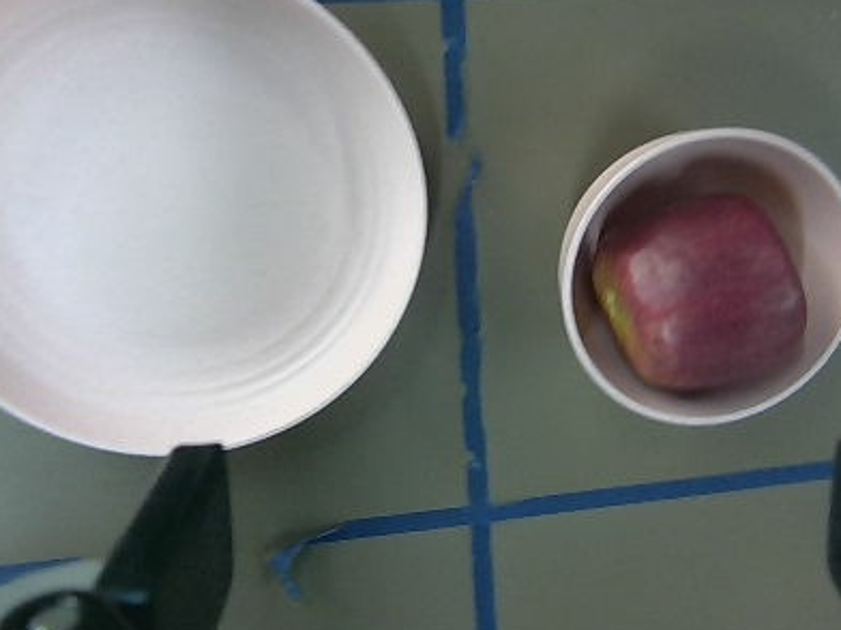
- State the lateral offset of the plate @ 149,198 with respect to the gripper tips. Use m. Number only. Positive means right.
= -0.135
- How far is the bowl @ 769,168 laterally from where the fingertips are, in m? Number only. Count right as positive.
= 0.106
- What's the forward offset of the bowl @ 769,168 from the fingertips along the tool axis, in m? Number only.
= 0.246
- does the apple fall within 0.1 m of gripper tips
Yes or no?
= No.
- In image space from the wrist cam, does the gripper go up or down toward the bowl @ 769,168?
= up
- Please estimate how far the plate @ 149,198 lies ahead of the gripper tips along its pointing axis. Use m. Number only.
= 0.232
